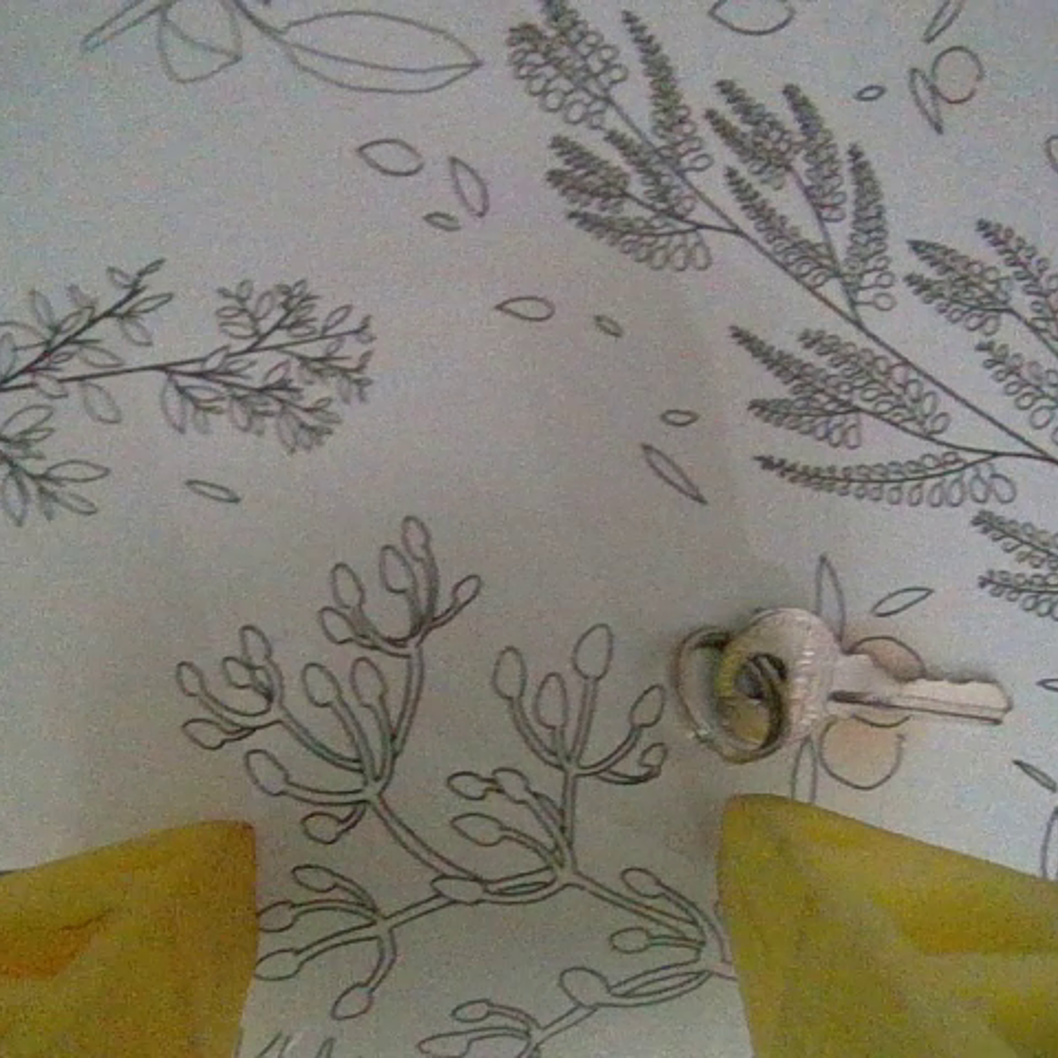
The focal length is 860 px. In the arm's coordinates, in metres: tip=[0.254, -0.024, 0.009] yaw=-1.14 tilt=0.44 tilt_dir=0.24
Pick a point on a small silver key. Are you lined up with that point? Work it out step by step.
Small silver key: at (803, 677)
Where the gripper would land: (490, 841)
Offset right in the image ≈ 0.035 m
Offset up in the image ≈ 0.017 m
Image right, in the arm's axes = (cos(yaw), sin(yaw)) = (cos(-1.14), sin(-1.14)) = (0.418, -0.909)
Image up, in the arm's axes = (-sin(yaw), cos(yaw)) = (0.909, 0.418)
Move = offset right * image right + offset up * image up = 0.035 * (0.418, -0.909) + 0.017 * (0.909, 0.418) = (0.030, -0.025) m
Target = tip + move = (0.254, -0.024) + (0.030, -0.025) = (0.284, -0.049) m
Distance to move = sqrt(0.030^2 + (-0.025)^2) = 0.039 m
Lined up (within 0.02 m)? 0.039 >= 0.02, so no
